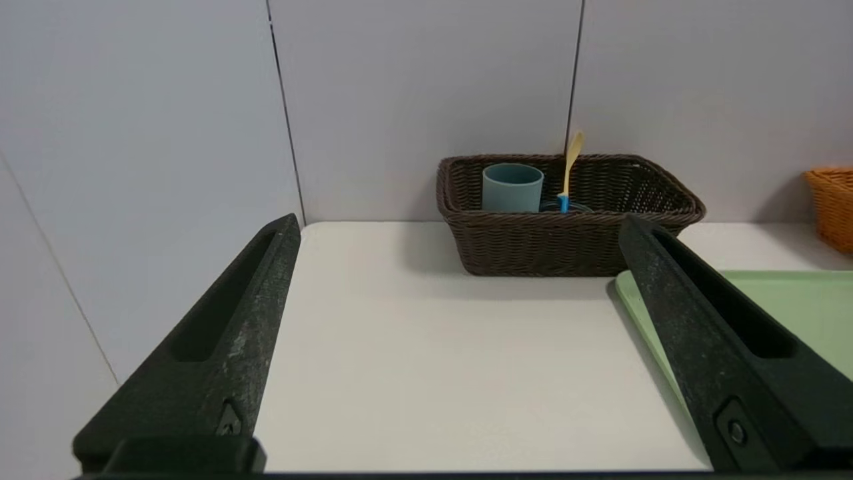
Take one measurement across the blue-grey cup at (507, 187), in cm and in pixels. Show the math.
Physical size ≈ 6.6 cm
Edges: (482, 187), (541, 187)
Size in the image = 541 − 482 = 59 px
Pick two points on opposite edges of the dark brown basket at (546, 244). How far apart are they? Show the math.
Physical size ≈ 27.3 cm
Edges: (442, 215), (704, 215)
Size in the image = 704 − 442 = 262 px
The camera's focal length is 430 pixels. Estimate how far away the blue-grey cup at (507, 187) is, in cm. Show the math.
Distance = focal length × physical size ÷ size in the image = 430 × 6.6 ÷ 59 = 48.1 cm
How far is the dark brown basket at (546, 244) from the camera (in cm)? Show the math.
Distance = focal length × physical size ÷ size in the image = 430 × 27.3 ÷ 262 = 44.8 cm
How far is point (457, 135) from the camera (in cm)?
61.6
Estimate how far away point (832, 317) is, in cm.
43.5
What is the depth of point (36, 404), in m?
0.274
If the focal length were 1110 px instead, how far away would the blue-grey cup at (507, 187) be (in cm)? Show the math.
Distance = focal length × physical size ÷ size in the image = 1110 × 6.6 ÷ 59 = 124.2 cm
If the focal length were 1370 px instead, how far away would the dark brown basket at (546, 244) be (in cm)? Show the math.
Distance = focal length × physical size ÷ size in the image = 1370 × 27.3 ÷ 262 = 142.8 cm
